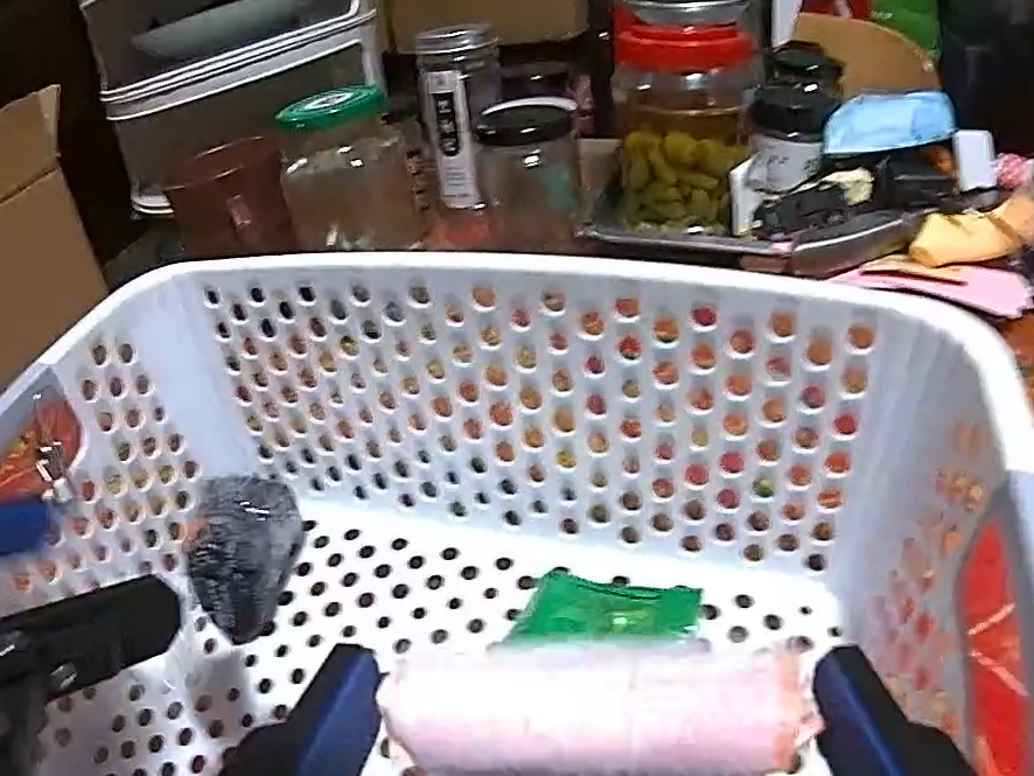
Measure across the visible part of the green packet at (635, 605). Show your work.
Physical span: about 6.3 cm
Opposite edges: (525, 605), (704, 605)
Span in the image = 704 - 525 = 179 px
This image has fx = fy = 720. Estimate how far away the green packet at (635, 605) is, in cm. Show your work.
Depth = focal length * physical span / span in the image = 720 * 6.3 / 179 = 25.3 cm
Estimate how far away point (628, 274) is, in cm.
20.4
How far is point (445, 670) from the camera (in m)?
0.12
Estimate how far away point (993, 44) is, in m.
0.73
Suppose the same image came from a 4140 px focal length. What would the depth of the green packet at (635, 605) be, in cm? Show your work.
Depth = focal length * physical span / span in the image = 4140 * 6.3 / 179 = 145.7 cm
